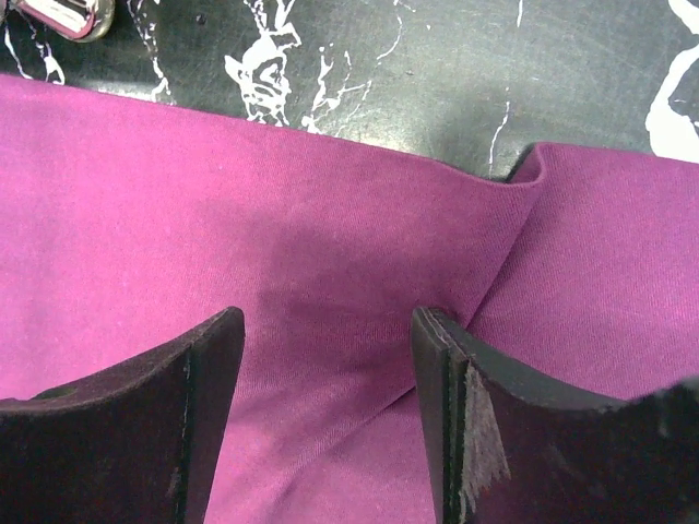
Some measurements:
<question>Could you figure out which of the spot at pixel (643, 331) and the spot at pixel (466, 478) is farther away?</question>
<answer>Farther: the spot at pixel (643, 331)</answer>
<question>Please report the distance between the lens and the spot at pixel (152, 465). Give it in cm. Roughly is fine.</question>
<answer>Looks like 8 cm.</answer>
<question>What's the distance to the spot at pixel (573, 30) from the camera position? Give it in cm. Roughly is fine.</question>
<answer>Close to 13 cm.</answer>
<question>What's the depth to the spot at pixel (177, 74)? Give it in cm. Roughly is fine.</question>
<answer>Estimated at 16 cm.</answer>
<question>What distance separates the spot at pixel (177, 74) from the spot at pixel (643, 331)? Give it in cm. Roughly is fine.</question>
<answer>approx 18 cm</answer>
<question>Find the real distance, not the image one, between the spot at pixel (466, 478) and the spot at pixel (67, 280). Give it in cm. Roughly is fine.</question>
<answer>The distance is about 18 cm.</answer>
